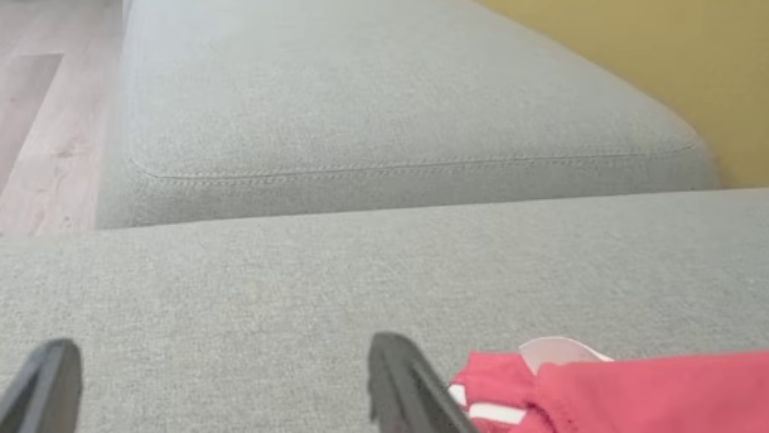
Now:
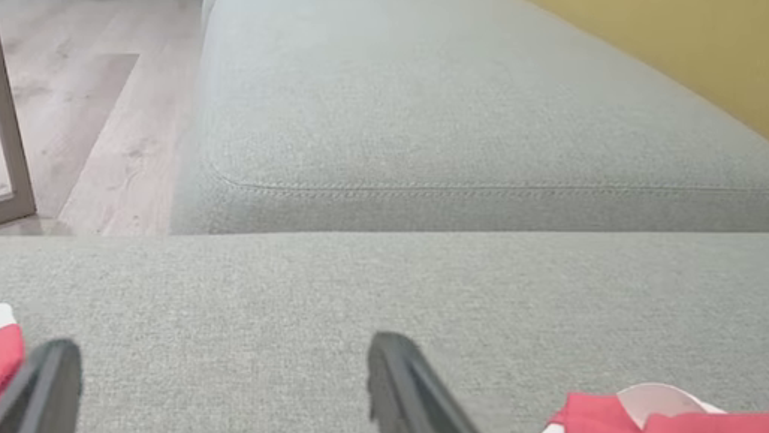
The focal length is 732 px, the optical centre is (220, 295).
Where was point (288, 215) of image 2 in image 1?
[209, 204]
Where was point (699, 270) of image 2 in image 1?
[595, 231]
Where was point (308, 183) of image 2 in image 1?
[227, 172]
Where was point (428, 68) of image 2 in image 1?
[341, 52]
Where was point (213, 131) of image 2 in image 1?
[131, 125]
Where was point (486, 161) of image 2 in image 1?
[399, 140]
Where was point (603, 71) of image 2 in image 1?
[509, 47]
